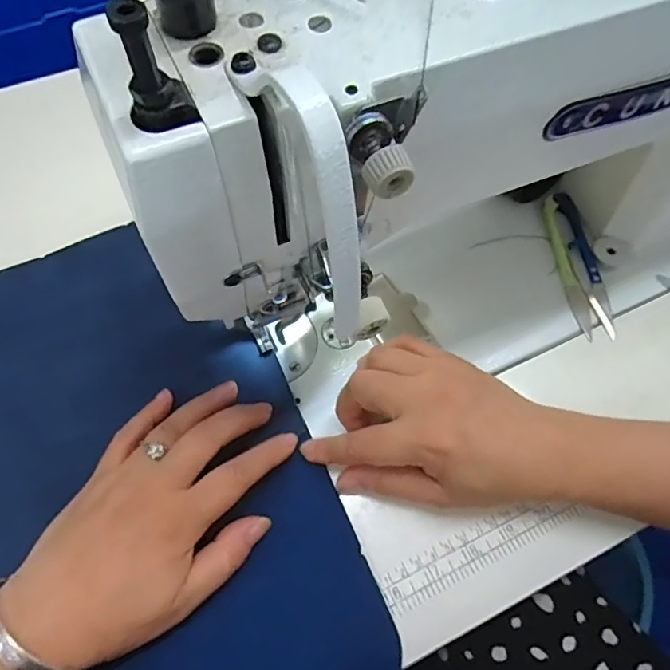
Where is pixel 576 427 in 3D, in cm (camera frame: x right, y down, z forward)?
(13.6, 5.2, 29.9)

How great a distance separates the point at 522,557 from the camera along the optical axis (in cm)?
30.9

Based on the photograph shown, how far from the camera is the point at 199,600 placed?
0.894 ft

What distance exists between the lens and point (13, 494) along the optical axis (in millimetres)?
318

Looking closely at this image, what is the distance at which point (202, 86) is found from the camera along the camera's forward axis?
0.162 meters

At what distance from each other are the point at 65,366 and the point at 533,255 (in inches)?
13.46

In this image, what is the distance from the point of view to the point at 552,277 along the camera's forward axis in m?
0.395

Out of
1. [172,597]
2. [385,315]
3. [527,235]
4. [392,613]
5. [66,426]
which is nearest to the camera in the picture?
[385,315]

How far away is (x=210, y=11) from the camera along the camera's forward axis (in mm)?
169

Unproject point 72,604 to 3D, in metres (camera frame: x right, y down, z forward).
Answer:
(-0.122, 0.125, 0.247)

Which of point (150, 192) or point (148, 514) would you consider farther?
point (148, 514)

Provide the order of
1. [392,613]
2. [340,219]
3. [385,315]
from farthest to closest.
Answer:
[392,613], [385,315], [340,219]

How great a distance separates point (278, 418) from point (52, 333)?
0.542 ft

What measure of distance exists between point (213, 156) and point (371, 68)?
5.7 cm

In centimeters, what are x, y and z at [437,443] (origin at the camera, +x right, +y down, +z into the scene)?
(5.3, 5.6, 27.4)

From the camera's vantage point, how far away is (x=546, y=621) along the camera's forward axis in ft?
1.380

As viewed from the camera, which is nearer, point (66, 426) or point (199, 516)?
point (199, 516)

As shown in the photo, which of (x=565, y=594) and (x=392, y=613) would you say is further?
(x=565, y=594)

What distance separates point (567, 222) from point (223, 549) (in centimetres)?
33.6

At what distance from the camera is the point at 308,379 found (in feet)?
1.165

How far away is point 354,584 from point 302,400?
0.374 feet

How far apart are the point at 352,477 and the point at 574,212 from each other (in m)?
0.268

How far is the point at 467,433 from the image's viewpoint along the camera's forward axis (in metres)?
0.277
